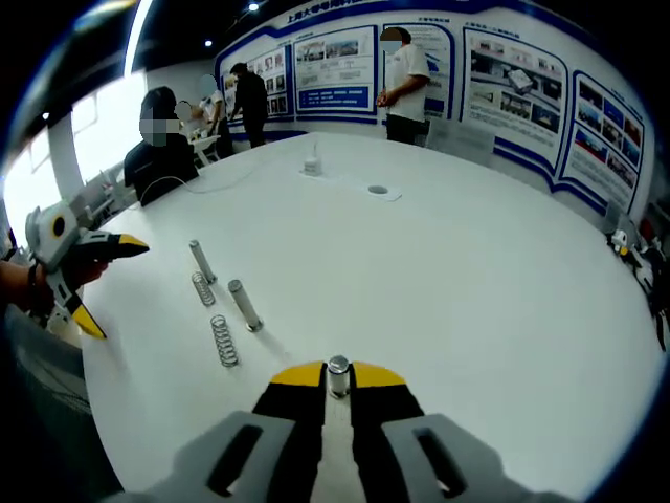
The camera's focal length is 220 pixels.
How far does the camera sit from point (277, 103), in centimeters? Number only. 254
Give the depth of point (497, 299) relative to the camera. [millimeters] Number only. 210
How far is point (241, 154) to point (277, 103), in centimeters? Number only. 260
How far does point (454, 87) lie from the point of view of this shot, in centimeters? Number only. 127
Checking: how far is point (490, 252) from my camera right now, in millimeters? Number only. 278
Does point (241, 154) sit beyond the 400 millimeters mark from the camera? Yep
